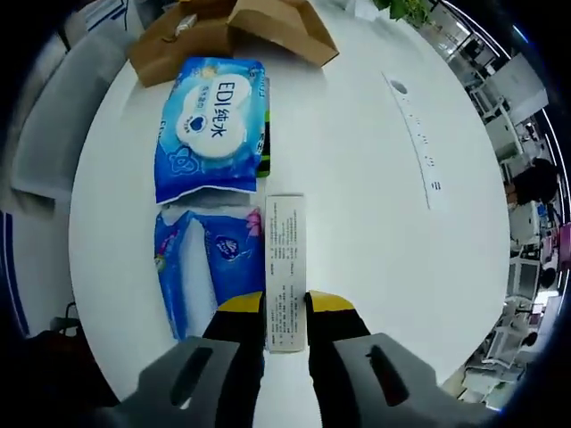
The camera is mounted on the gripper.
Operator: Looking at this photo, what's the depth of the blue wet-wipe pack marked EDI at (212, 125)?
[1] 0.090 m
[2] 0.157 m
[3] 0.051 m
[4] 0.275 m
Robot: 2
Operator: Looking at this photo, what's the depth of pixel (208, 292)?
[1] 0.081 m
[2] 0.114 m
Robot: 2
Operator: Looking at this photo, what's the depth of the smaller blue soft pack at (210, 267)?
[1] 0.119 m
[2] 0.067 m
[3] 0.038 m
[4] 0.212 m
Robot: 1
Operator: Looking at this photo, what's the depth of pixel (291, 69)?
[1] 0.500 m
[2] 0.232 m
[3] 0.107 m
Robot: 2
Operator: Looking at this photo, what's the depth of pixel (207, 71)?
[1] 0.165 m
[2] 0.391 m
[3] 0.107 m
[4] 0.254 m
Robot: 1
